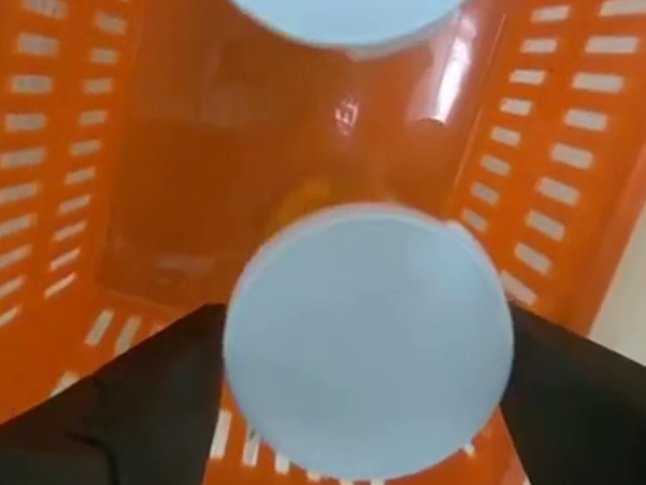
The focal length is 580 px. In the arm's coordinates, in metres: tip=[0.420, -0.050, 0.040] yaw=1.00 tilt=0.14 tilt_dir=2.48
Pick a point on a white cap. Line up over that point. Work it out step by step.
White cap: pixel (369, 319)
Going straight down, the gripper lands at: (357, 325)
Gap right in the image ≈ -0.001 m
Gap up in the image ≈ 0.009 m
Image right, in the arm's axes = (cos(yaw), sin(yaw)) = (cos(1.00), sin(1.00)) = (0.540, 0.841)
Image up, in the arm's axes = (-sin(yaw), cos(yaw)) = (-0.841, 0.540)
Move = gap right · image right + gap up · image up = -0.001 · (0.540, 0.841) + 0.009 · (-0.841, 0.540) = (-0.008, 0.004) m
Target = tip + move = (0.420, -0.050) + (-0.008, 0.004) = (0.412, -0.046) m
Length of the move = √((-0.008)² + 0.004²) = 0.009 m
Already lined up (within 0.02 m)? 0.009 < 0.02, so yes
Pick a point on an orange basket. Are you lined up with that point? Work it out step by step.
Orange basket: pixel (151, 131)
Going straight down, the gripper lands at: (357, 325)
Gap right in the image ≈ -0.049 m
Gap up in the image ≈ 0.033 m
Image right, in the arm's axes = (cos(yaw), sin(yaw)) = (cos(1.00), sin(1.00)) = (0.540, 0.841)
Image up, in the arm's axes = (-sin(yaw), cos(yaw)) = (-0.841, 0.540)
Move = gap right · image right + gap up · image up = -0.049 · (0.540, 0.841) + 0.033 · (-0.841, 0.540) = (-0.054, -0.023) m
Target = tip + move = (0.420, -0.050) + (-0.054, -0.023) = (0.366, -0.073) m
Length of the move = √((-0.054)² + (-0.023)²) = 0.059 m
Lined up (within 0.02 m)? 0.059 ≥ 0.02, so no
